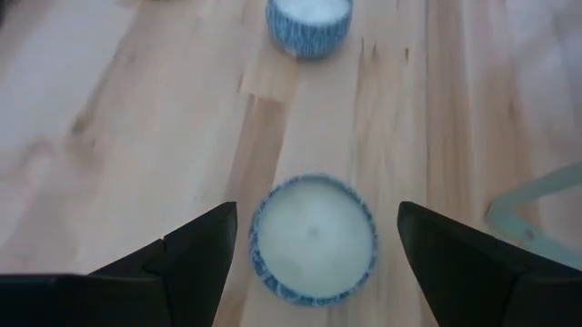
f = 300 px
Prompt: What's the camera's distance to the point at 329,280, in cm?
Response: 14.3 cm

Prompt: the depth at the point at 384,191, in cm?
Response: 20.2 cm

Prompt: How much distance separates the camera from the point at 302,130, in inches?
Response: 8.5 in

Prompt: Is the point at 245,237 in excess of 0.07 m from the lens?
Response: yes

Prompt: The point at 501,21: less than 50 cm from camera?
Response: yes

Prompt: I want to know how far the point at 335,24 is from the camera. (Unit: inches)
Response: 8.2 in

